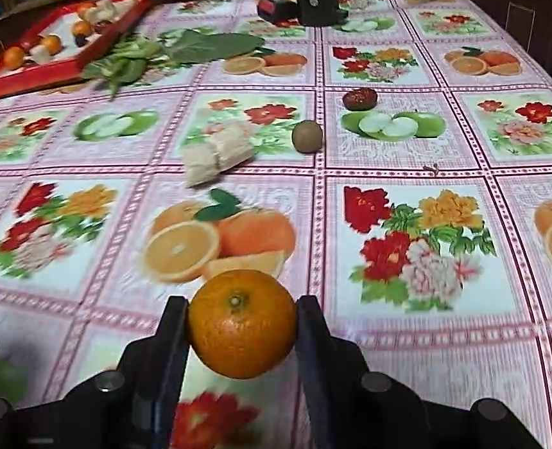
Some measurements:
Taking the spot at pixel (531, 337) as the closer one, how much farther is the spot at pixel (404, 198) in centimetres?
About 7.8 cm.
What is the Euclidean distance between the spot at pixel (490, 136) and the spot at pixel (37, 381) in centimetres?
About 34.8 cm.
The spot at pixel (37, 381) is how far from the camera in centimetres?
About 16.5 cm.
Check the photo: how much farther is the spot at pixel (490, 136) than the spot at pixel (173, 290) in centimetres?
About 7.2 cm.
